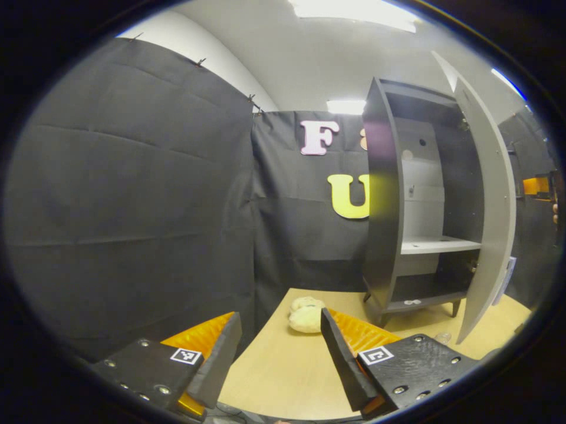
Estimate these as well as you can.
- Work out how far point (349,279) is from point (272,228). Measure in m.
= 0.66
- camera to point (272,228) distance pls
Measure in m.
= 1.24
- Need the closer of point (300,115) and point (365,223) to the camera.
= point (365,223)
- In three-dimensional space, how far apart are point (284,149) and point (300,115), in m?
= 0.41
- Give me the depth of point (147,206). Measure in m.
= 0.70
